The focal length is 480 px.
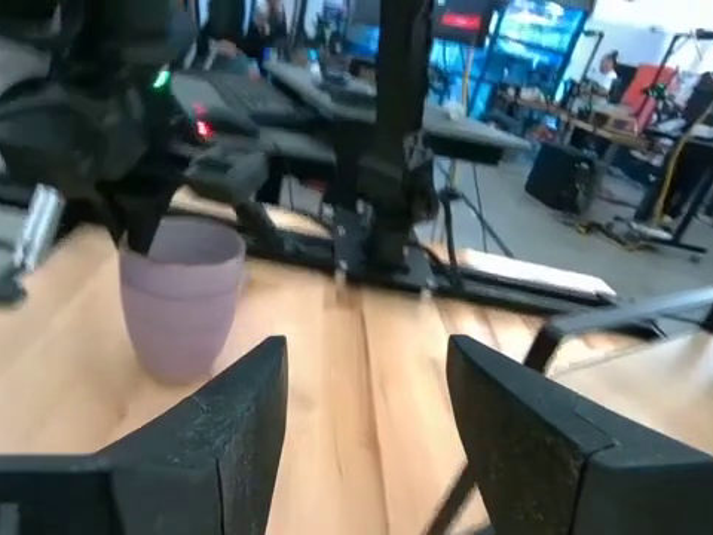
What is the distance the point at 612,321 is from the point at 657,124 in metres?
4.930

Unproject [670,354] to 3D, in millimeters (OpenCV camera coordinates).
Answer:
(180, 50, 286)

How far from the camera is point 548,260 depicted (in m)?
3.310

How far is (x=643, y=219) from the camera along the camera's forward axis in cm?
432.4

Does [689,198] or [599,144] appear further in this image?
[599,144]

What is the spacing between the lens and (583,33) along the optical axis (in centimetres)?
464.1

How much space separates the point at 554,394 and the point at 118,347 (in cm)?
38.0

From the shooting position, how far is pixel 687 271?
3865mm

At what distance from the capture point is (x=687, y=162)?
13.376 ft

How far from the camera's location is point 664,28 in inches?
173.08

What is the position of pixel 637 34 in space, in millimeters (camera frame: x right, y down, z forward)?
(2548, -2111, 4510)

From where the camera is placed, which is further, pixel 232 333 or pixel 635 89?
pixel 635 89

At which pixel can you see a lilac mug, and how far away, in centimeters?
(178, 303), 32.6 centimeters

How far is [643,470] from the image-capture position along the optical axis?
2.06 inches

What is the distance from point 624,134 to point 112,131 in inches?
197.38

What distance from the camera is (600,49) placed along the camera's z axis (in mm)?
4627

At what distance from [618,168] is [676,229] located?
2.723ft

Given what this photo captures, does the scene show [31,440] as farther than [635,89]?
No
